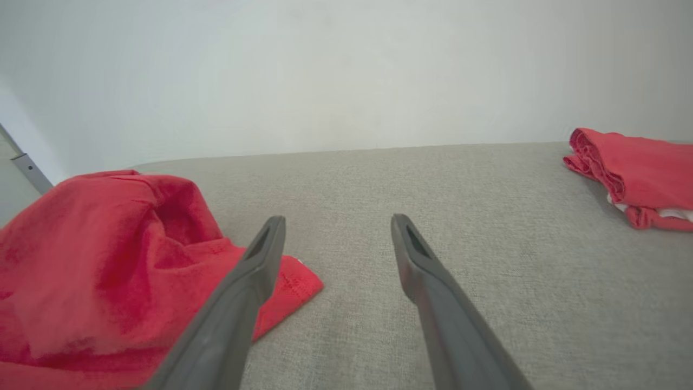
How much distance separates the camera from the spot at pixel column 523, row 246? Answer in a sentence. Measured from the camera, the spot at pixel column 523, row 246 is 20.0 cm away.
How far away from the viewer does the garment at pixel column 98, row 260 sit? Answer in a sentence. In camera coordinates, the garment at pixel column 98, row 260 has a depth of 14.3 cm.
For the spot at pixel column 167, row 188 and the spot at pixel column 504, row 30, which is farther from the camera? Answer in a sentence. Of the two, the spot at pixel column 167, row 188 and the spot at pixel column 504, row 30, the farther is the spot at pixel column 504, row 30.
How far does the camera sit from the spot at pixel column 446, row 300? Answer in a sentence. The distance between the lens and the spot at pixel column 446, row 300 is 7.1 cm.
